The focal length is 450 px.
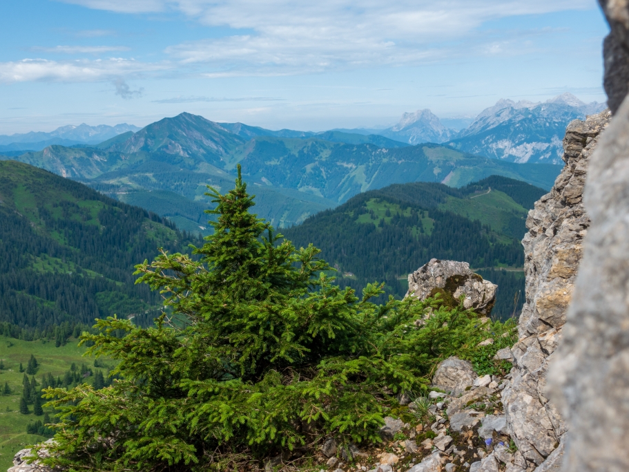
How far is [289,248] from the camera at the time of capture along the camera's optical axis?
564 inches

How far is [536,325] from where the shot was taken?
11309 millimetres

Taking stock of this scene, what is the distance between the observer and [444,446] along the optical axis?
1093cm

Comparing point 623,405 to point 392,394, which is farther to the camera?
point 392,394

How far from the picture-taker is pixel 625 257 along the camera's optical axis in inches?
117

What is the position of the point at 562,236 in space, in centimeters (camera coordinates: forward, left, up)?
(1182, -641, -2)

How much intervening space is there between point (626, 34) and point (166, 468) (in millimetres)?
13051

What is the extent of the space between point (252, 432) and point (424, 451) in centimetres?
432

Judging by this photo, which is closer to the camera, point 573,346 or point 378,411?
point 573,346

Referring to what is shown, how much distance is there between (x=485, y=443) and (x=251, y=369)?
21.5 ft

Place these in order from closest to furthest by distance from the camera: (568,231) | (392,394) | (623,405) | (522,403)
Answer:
(623,405)
(522,403)
(568,231)
(392,394)

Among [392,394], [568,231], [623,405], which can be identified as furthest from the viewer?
[392,394]

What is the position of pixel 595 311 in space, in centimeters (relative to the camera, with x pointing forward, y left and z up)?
(311, -191, -51)

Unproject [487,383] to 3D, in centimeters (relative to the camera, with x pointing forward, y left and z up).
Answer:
(1273, -483, -412)

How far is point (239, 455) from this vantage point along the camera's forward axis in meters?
11.7

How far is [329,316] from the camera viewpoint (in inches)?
500

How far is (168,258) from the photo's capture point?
13.9m

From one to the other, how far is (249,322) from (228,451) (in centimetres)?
354

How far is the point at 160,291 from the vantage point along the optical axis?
13712 millimetres

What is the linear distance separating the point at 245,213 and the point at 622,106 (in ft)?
36.9

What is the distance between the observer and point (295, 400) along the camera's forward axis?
37.4 feet

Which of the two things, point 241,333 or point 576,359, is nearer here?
point 576,359

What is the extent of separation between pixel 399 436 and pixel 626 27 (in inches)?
429
